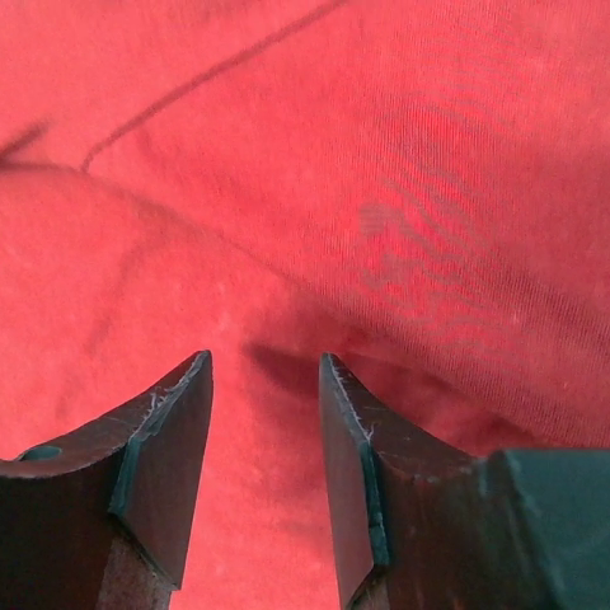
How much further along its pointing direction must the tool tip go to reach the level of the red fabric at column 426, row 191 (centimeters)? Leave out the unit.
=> 2.0
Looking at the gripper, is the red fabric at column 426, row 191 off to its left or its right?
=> right
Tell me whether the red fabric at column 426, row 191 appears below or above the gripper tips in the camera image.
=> above
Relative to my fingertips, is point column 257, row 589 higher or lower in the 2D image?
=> lower
